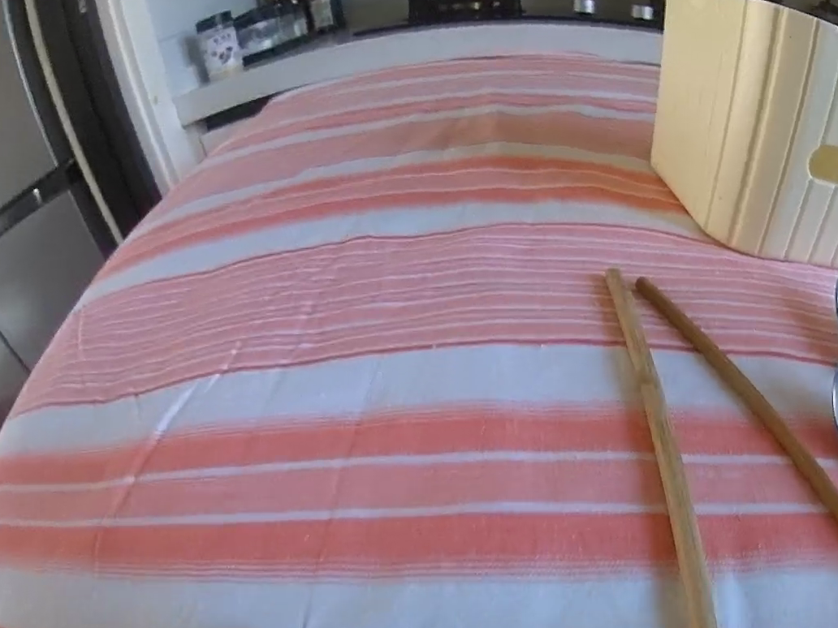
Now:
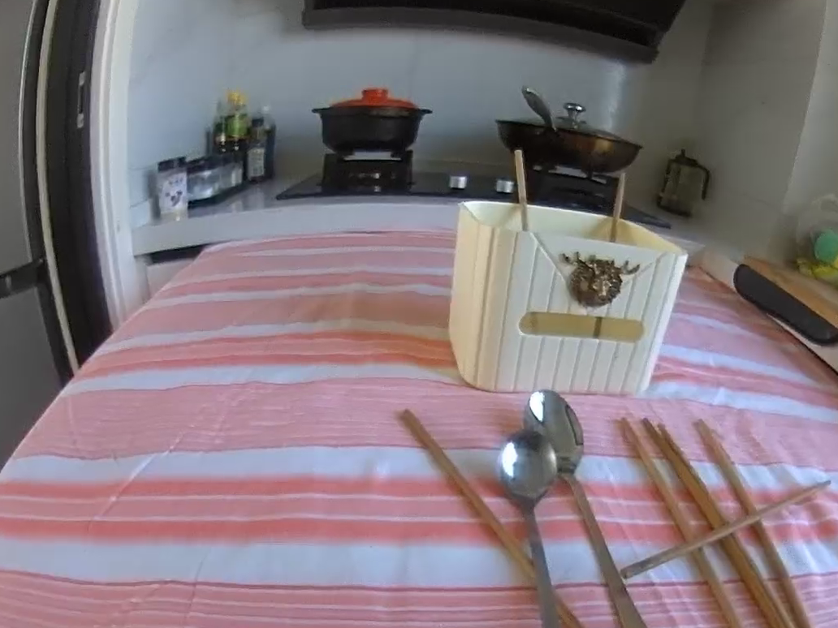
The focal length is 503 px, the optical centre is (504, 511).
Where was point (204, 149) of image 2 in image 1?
[253, 4]
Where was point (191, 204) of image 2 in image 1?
[246, 60]
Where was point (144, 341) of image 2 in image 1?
[187, 211]
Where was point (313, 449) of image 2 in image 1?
[491, 350]
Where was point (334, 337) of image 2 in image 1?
[480, 166]
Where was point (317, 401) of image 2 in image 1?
[478, 260]
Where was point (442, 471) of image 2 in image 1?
[739, 401]
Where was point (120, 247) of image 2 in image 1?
[162, 121]
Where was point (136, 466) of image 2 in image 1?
[167, 410]
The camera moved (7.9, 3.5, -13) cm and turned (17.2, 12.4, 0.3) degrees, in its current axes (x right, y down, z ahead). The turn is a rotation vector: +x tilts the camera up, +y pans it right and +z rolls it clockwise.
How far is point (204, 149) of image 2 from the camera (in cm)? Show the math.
In image 1: (253, 4)
Lens distortion: too large to triangulate
Depth by eye ≈ 76.2 cm
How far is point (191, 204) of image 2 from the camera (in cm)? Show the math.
In image 1: (246, 60)
Lens distortion: too large to triangulate
Depth by eye ≈ 66.1 cm
